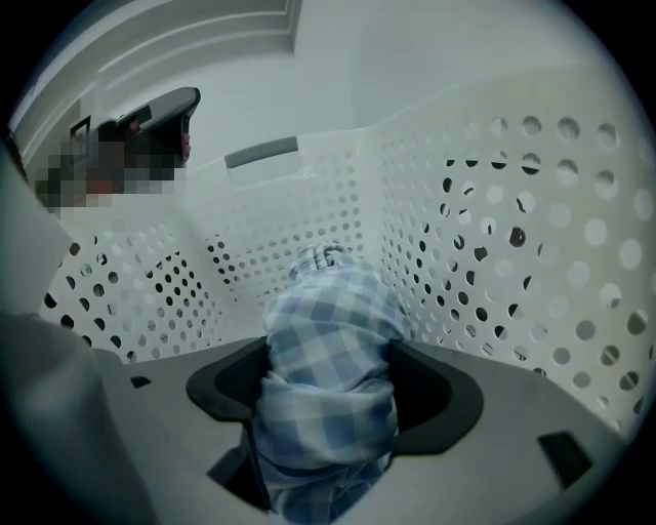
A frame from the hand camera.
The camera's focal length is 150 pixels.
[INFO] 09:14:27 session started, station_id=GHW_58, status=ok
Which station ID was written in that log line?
GHW_58

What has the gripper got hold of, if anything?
It has a bunched-up blue and white checked cloth between its jaws.

Find out if the bunched checked cloth at (328, 328) is farther than 60 mm from the camera
Yes.

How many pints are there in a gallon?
There are eight pints in a gallon.

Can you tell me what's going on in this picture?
A wide-angle view shows a dark gripper with a bundle of blue and white checked cloth between its jaws, in front of a white perforated basket.

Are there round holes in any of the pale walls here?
Yes, the pale walls are dotted with round holes.

